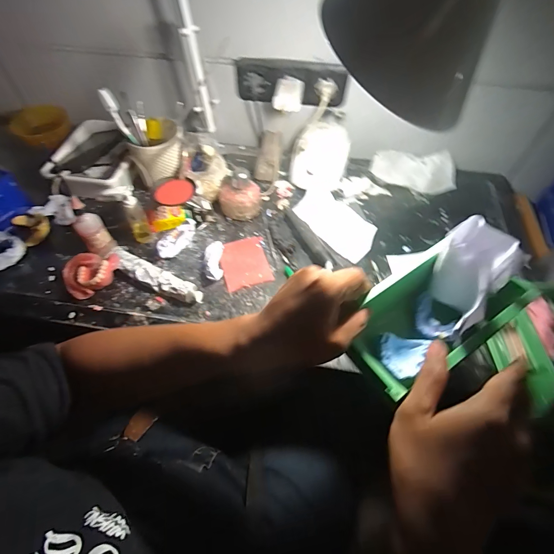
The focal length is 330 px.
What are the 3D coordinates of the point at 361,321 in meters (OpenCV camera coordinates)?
(0.082, 0.043, 0.319)

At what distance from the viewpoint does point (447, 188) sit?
0.667 meters

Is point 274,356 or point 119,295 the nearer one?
point 274,356

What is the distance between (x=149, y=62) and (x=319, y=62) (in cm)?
33.3

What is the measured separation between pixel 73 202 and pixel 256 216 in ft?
0.973

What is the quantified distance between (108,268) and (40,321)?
125 mm

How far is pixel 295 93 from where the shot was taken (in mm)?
612

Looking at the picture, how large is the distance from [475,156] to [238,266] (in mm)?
677

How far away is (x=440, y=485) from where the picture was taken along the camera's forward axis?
0.214 m

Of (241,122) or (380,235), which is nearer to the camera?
(380,235)

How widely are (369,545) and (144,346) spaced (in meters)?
0.523

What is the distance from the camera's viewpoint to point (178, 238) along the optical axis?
56.2 centimetres

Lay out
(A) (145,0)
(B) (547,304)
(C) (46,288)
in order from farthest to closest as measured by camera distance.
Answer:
1. (A) (145,0)
2. (C) (46,288)
3. (B) (547,304)

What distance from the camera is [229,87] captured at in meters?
0.675

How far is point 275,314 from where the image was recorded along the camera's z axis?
302 mm

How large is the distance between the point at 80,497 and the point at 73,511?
1.7cm

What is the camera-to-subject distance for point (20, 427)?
0.997 feet

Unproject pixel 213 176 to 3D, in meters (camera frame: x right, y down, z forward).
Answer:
(-0.113, -0.180, 0.587)

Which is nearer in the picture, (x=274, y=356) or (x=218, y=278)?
(x=274, y=356)

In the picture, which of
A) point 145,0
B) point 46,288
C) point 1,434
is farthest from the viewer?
point 145,0

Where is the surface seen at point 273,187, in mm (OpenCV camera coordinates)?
(-7, -181, 662)

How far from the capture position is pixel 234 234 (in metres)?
0.595

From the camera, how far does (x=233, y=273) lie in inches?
21.58
